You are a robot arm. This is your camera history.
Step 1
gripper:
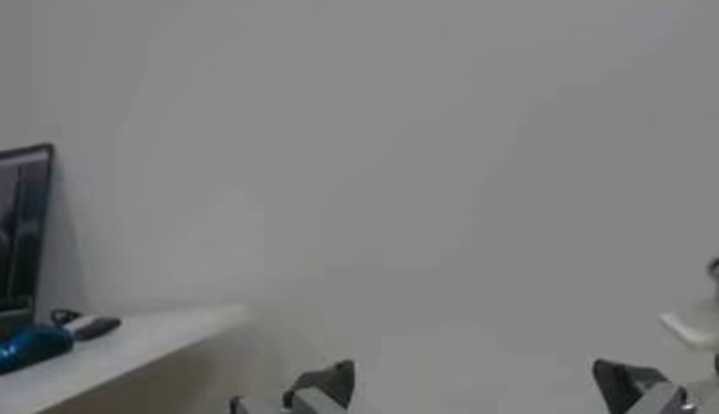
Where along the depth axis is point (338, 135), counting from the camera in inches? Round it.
Point (338, 135) sits about 28 in away.
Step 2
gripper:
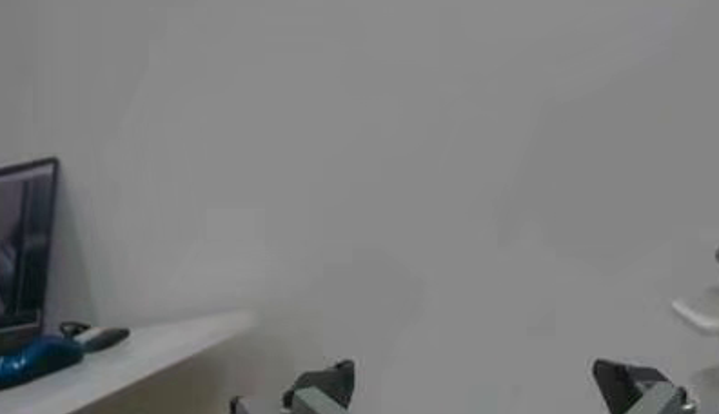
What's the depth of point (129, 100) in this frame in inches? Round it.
Looks like 30 in.
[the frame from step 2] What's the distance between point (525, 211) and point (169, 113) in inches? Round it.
Roughly 17 in.
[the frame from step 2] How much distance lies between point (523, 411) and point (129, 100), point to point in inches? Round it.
They're about 24 in apart.
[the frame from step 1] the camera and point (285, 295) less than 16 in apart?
No
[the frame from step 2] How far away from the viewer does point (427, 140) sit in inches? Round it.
Its depth is about 27 in.
